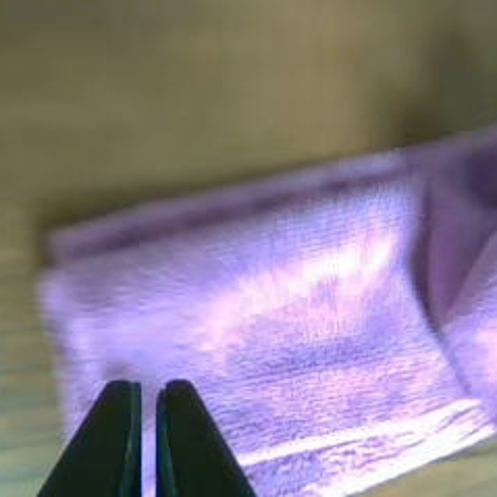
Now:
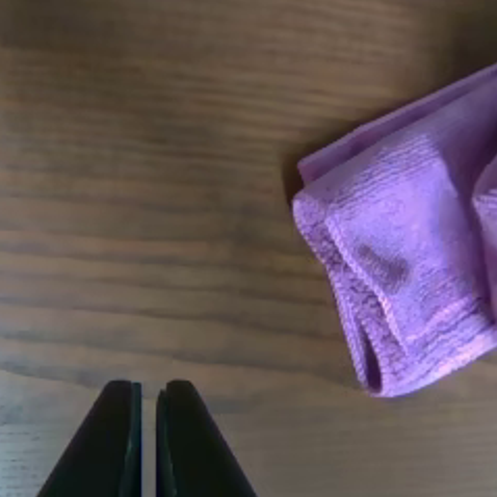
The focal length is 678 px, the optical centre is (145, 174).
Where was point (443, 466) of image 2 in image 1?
out of view
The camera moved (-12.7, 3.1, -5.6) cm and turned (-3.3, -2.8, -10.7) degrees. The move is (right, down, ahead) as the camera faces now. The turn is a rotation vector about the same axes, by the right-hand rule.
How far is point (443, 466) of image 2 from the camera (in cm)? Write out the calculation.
Match in image 1: out of view, so can't triangulate
Depth ≈ 29.8 cm
